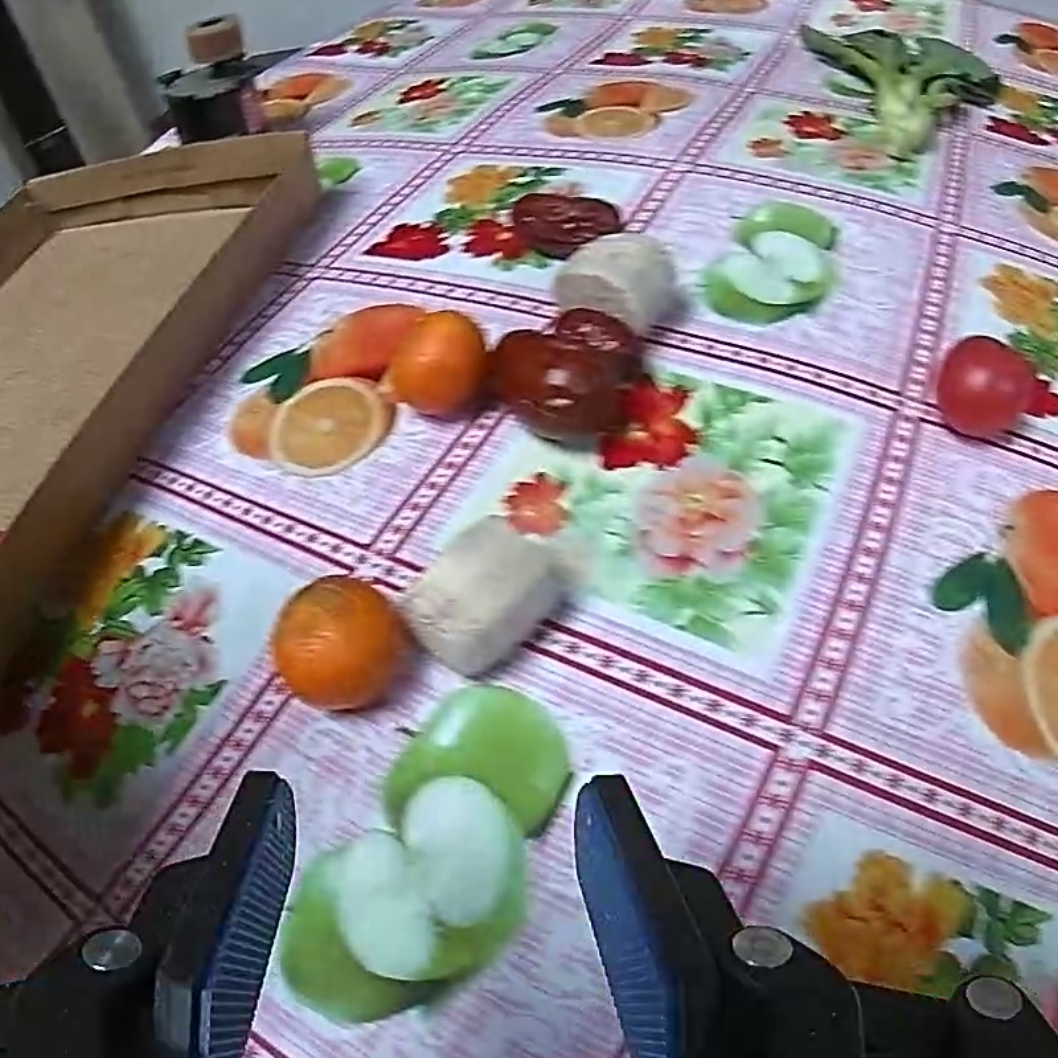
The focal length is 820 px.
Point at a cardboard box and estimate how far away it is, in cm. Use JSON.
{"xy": [21, 381], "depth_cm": 33.4}
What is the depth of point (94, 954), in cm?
7.6
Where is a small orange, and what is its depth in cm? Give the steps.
Location: (337, 644)
Opposite edges: (305, 700), (372, 584)
Span in pixels = √((372 - 305)² + (700 - 584)²) = 134 px
Physical span ≈ 3.2 cm
Distance from the camera = focal length × physical span / span in pixels = 820 × 3.2 / 134 = 19.6 cm
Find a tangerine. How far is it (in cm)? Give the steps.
Location: (441, 364)
Opposite edges: (418, 411), (465, 315)
Span in pixels = √((465 - 418)² + (411 - 315)²) = 107 px
Physical span ≈ 3.3 cm
Distance from the camera = focal length × physical span / span in pixels = 820 × 3.3 / 107 = 25.3 cm
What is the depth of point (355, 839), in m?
0.184
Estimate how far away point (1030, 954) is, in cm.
12.6
